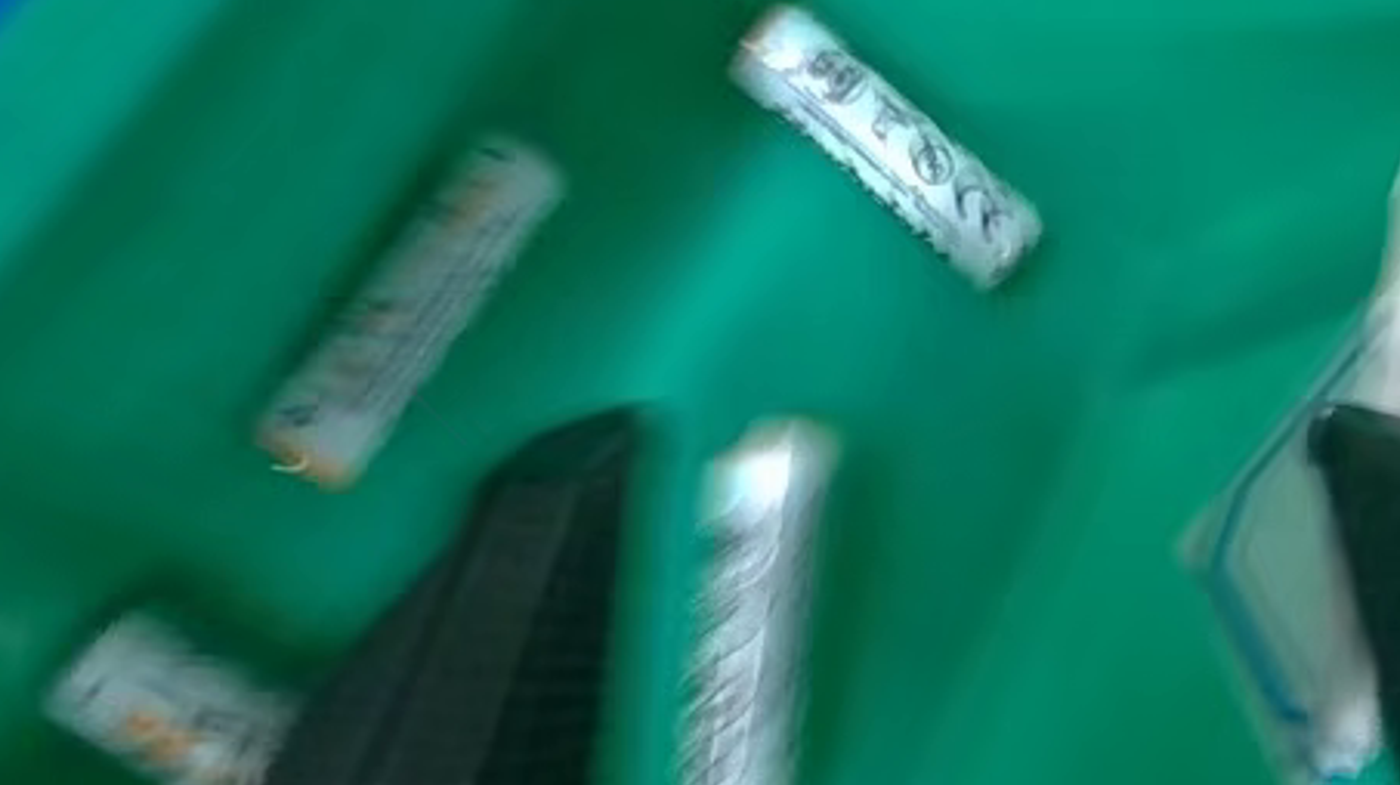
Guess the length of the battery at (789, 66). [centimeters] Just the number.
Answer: 5.3
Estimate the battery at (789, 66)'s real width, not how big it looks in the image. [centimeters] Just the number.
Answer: 1.4
